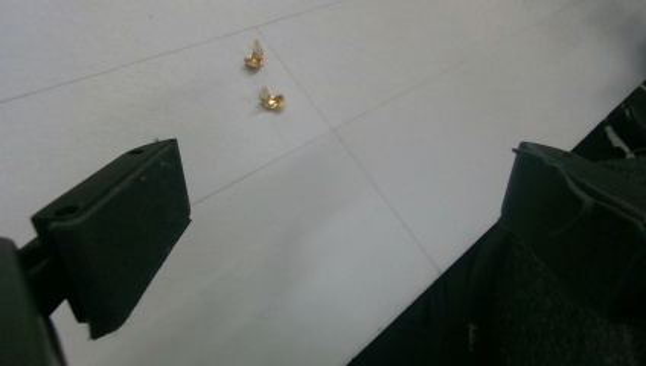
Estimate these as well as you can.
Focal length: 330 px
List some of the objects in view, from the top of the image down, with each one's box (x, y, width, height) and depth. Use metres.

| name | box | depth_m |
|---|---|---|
| small gold metal propeller | [244, 40, 20, 29] | 0.210 |
| small gold metal propeller | [259, 87, 26, 23] | 0.200 |

